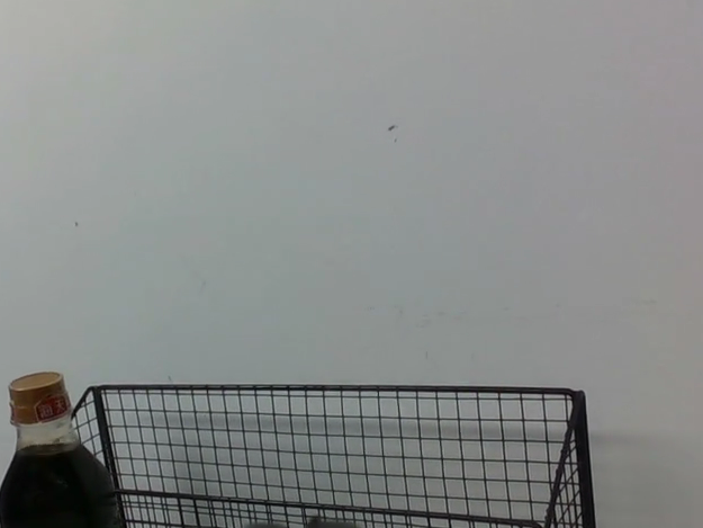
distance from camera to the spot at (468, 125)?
630 mm
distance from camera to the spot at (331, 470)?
722 mm
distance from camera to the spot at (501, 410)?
663 mm
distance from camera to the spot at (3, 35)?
754 mm
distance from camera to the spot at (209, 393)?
750 mm
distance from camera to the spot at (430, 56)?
629 mm
